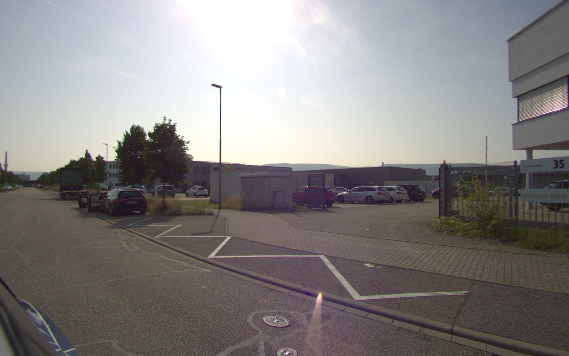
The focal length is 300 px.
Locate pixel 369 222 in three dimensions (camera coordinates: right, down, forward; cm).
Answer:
(368, 179, 1210)

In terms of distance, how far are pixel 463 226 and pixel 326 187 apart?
9.74 metres

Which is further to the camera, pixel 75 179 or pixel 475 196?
pixel 75 179

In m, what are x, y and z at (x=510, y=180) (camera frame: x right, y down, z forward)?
(7.13, 0.12, 9.14)

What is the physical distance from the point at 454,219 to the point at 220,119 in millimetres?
15032

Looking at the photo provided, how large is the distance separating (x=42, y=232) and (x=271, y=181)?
1129 centimetres

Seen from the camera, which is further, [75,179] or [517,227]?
[75,179]

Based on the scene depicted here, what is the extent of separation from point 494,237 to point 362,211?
1007 centimetres

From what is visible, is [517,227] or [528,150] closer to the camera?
[517,227]

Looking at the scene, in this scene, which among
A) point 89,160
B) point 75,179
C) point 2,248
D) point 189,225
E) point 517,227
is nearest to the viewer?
point 2,248

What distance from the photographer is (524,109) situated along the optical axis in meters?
16.9

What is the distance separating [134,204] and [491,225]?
1587 cm

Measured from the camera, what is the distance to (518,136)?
17.2 metres

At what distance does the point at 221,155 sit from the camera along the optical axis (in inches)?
780

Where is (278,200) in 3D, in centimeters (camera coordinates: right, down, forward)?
(-12, 143, 1835)

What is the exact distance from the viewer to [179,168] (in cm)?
1835

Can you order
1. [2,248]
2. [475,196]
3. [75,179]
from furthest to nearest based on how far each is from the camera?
[75,179] → [475,196] → [2,248]

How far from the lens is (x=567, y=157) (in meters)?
7.48

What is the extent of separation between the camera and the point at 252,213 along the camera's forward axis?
17.0 metres

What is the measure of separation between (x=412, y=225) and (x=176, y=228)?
8800mm

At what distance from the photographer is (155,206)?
17.2m

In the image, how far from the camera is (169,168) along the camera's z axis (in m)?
18.2

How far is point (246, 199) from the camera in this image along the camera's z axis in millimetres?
19866
